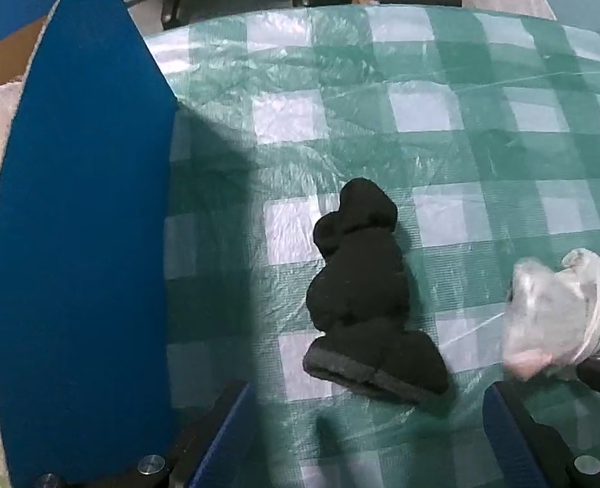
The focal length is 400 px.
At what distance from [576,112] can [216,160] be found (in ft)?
0.670

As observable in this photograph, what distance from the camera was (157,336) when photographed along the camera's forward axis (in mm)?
160

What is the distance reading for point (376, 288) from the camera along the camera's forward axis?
134 millimetres

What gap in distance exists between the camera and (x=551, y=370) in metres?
0.128

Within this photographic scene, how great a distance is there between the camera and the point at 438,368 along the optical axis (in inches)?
5.10

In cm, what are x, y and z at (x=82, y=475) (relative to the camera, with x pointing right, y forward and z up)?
(-6.5, 8.4, -6.1)

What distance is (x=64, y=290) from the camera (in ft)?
0.316

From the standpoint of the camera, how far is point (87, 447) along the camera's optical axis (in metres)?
0.091

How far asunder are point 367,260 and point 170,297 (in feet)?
0.307

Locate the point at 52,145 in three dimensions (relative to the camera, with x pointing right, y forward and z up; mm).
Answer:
(-70, 92, 29)

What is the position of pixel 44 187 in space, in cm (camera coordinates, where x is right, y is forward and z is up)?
(-6.9, 8.9, 1.6)

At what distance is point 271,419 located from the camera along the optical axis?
0.521 ft

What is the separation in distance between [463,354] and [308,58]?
6.65 inches

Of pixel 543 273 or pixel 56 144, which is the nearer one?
pixel 56 144

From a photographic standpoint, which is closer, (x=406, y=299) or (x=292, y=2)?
(x=406, y=299)

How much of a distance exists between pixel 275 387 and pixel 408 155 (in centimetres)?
12.3

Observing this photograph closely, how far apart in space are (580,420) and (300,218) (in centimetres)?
17.3

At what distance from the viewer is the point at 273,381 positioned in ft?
0.533

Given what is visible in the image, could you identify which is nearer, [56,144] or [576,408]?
[56,144]

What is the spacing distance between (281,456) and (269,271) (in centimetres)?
8.2

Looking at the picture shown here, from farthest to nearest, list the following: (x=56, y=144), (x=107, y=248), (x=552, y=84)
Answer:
(x=552, y=84) → (x=107, y=248) → (x=56, y=144)

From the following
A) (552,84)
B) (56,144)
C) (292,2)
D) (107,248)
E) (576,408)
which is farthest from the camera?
(292,2)

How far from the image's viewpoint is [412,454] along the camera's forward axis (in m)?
0.150
